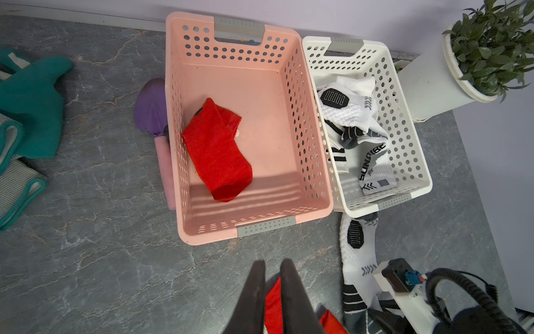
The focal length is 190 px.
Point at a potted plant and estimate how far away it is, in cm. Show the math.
Position in the image: (466, 70)
Edges: (461, 20), (481, 101)
Apparent size = √((481 − 461)² + (101 − 20)²) = 83 px
Actual size ≈ 15.0 cm
Depth = focal length × actual size ÷ apparent size = 190 × 15.0 ÷ 83 = 34.3 cm
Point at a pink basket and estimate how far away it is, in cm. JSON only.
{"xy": [254, 79], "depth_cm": 37.2}
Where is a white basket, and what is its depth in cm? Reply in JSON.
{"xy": [370, 60], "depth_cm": 41.4}
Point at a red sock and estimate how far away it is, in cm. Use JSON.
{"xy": [223, 167], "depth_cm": 29.6}
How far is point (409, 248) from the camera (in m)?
0.41
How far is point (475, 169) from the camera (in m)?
0.52
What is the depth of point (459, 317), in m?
0.18
